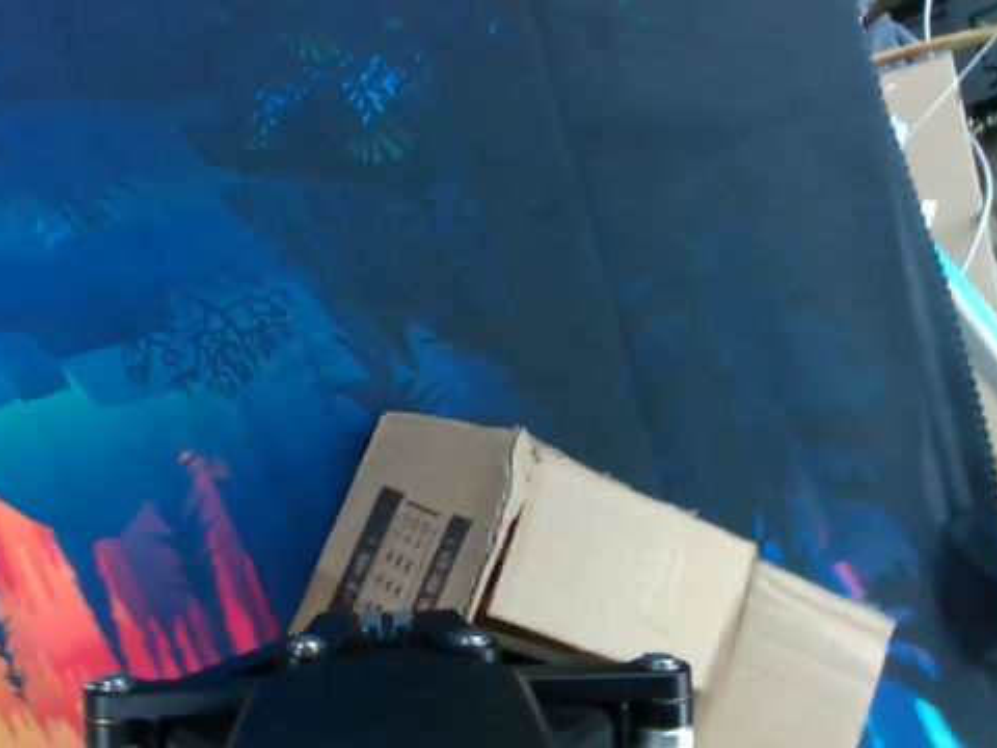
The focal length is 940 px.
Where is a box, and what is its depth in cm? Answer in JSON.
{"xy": [484, 530], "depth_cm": 32.5}
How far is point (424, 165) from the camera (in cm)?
45.1
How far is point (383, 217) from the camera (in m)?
0.444
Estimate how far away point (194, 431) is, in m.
0.415
